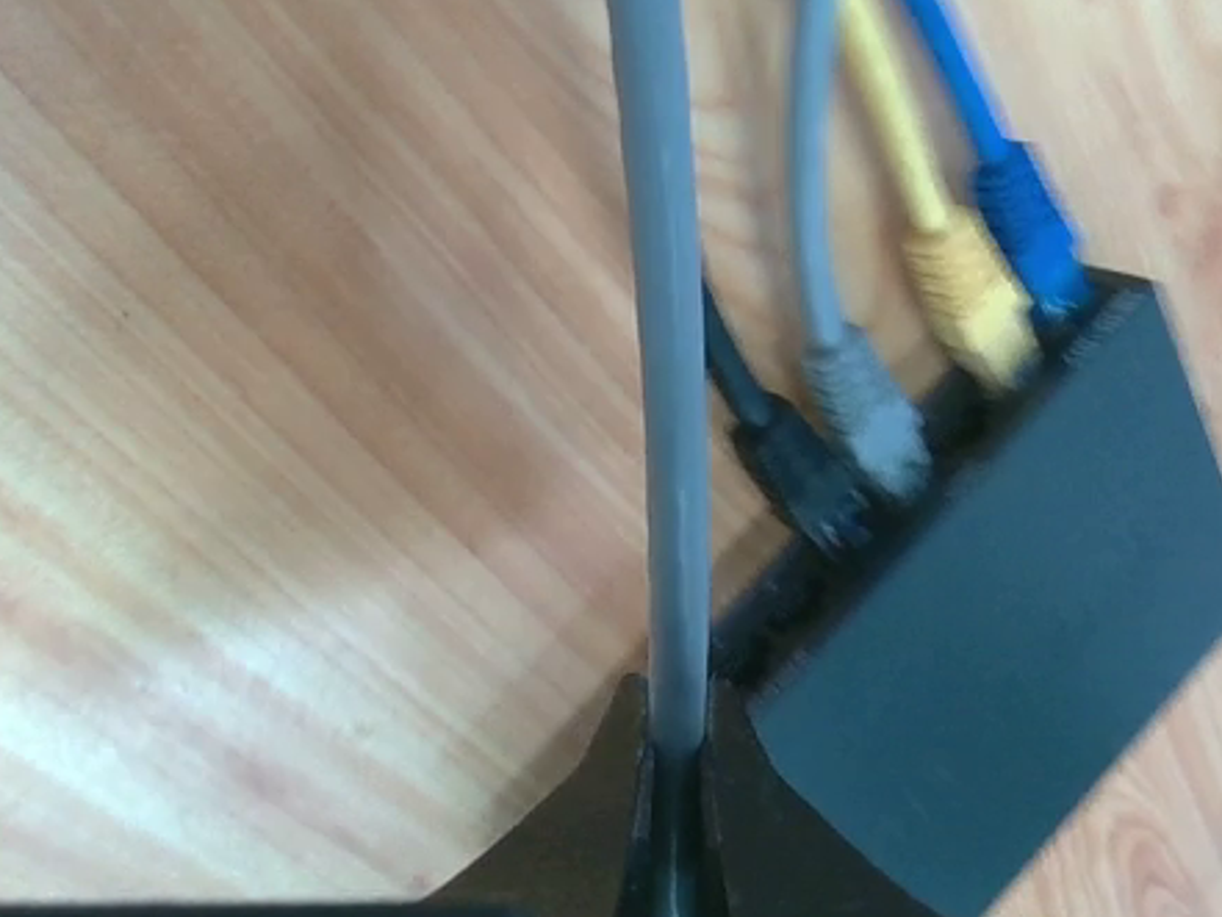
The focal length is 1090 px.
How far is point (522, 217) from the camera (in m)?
0.154
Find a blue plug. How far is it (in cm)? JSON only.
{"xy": [1029, 206], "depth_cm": 17.9}
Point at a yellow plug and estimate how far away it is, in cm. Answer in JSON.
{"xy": [968, 306], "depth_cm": 18.1}
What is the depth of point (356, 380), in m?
0.151
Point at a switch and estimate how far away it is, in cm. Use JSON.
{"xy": [1015, 644], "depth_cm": 20.8}
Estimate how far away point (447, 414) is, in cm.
16.0
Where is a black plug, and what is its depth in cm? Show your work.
Location: (813, 483)
Edge pixels: (774, 506), (835, 450)
Size in the image = √((835 - 774)² + (506 - 450)²) = 83 px
Actual size ≈ 1.4 cm
Depth = focal length · actual size / size in the image = 1090 · 1.4 / 83 = 18.4 cm
